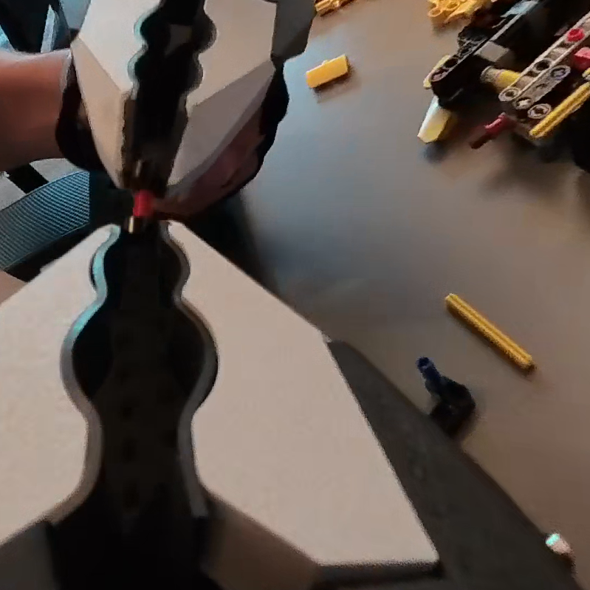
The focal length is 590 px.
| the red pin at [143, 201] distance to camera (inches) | 6 |
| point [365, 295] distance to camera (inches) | 11 |
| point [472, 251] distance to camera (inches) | 10 |
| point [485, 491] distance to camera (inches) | 3 |
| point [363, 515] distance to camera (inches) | 3 |
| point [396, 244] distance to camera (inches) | 11 |
